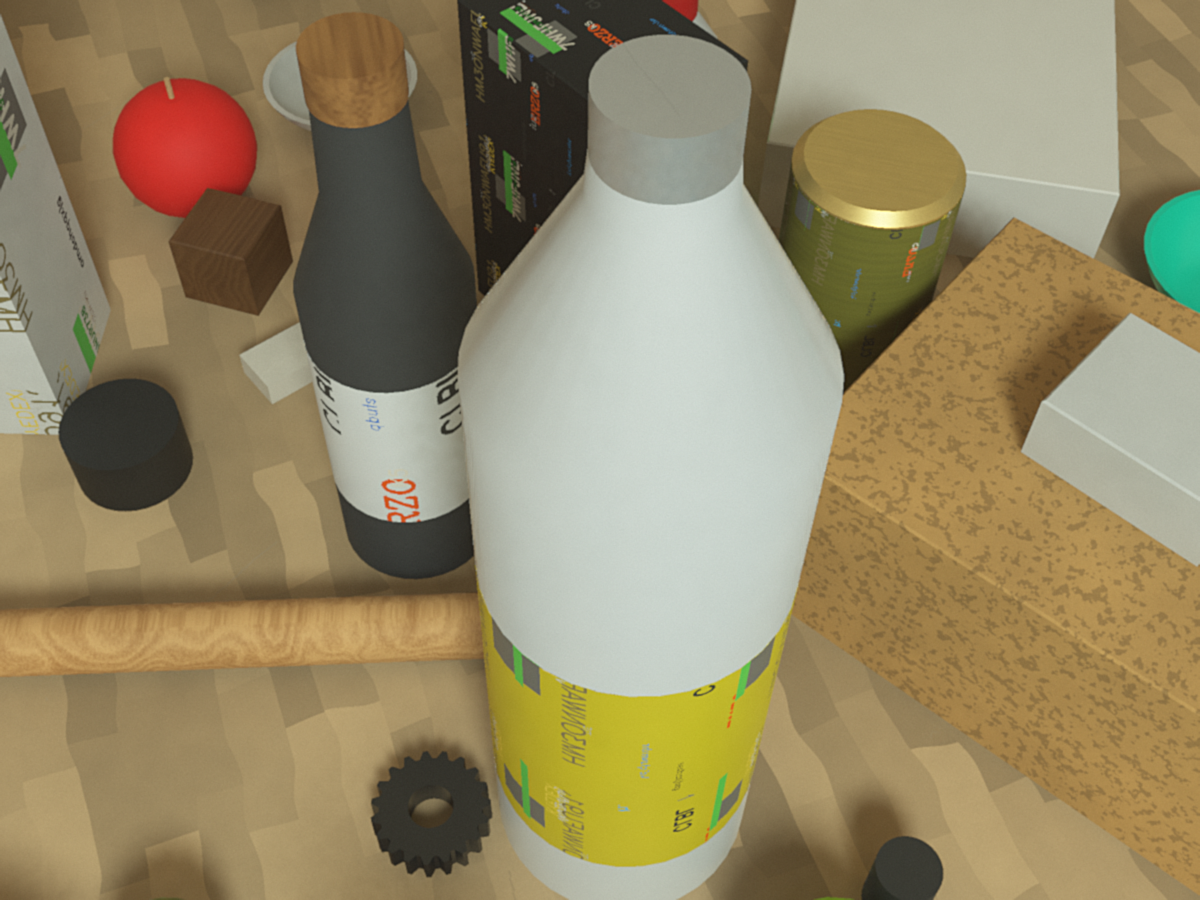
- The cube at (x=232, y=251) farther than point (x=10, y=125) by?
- 0.087 m
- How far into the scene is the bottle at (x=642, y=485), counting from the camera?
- 0.294 m
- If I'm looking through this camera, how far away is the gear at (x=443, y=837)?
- 0.484 m
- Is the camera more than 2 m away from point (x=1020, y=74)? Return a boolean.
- False
